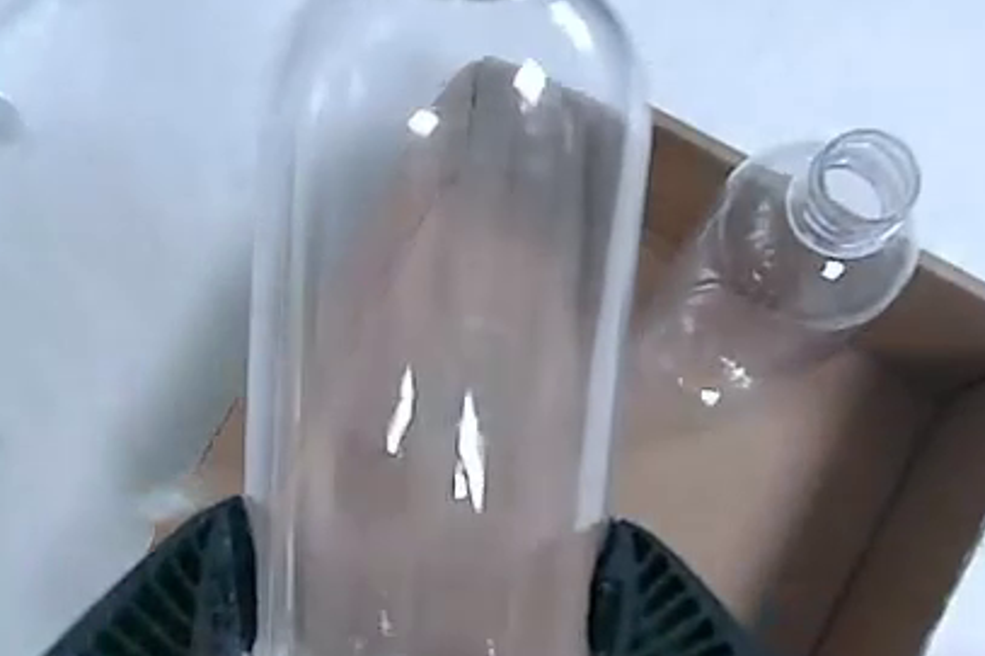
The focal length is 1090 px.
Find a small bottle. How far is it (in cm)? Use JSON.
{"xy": [802, 255], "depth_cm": 20.3}
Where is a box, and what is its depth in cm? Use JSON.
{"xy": [833, 509], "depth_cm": 29.5}
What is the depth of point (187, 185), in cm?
31.6
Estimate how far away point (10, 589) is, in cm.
28.8
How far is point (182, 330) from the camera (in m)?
0.31
